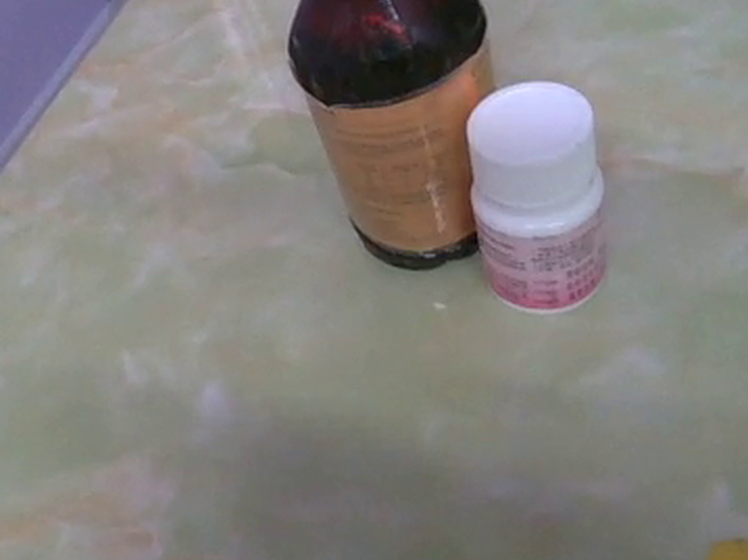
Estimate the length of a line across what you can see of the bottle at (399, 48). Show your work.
Physical size ≈ 4.2 cm
Edge pixels: (302, 86), (485, 15)
Size in the image = √((485 - 302)² + (86 - 15)²) = 196 px
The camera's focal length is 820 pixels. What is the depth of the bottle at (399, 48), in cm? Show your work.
Distance from the camera = focal length × physical size / size in the image = 820 × 4.2 / 196 = 17.6 cm
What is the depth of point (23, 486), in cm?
21.3
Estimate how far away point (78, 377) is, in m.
0.231
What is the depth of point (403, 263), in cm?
21.5
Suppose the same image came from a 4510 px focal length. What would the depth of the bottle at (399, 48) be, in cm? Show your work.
Distance from the camera = focal length × physical size / size in the image = 4510 × 4.2 / 196 = 96.6 cm
